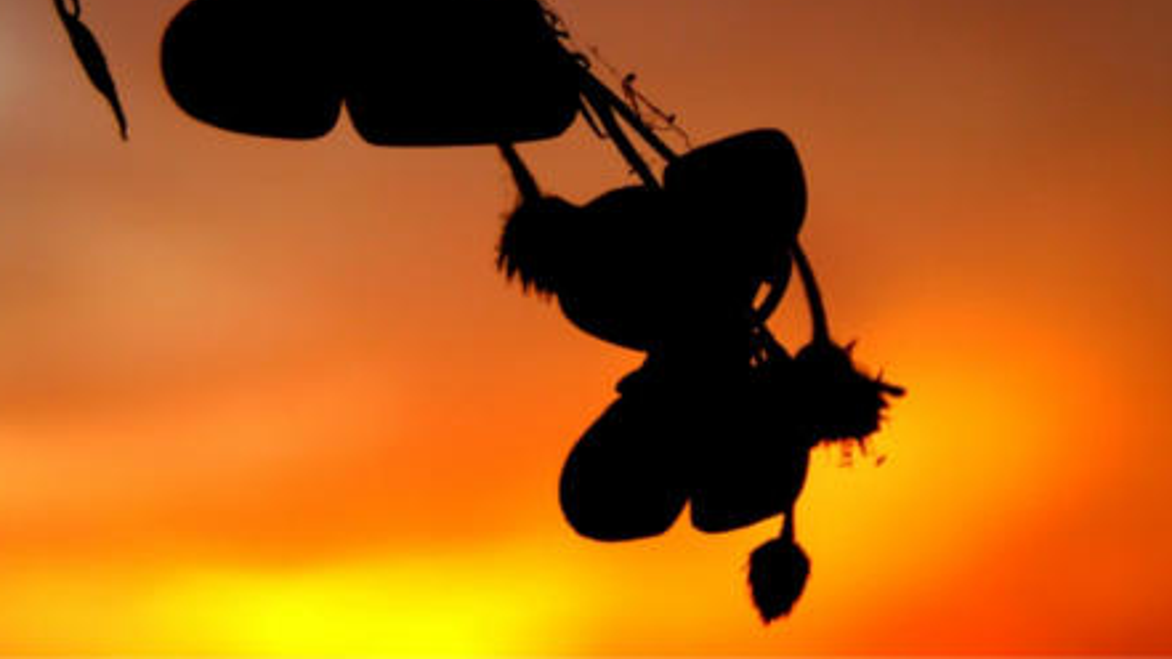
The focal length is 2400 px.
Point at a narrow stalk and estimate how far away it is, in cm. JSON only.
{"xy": [811, 296], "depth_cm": 23.6}
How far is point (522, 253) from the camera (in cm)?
21.7
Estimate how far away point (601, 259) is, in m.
0.217
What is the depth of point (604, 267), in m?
0.217
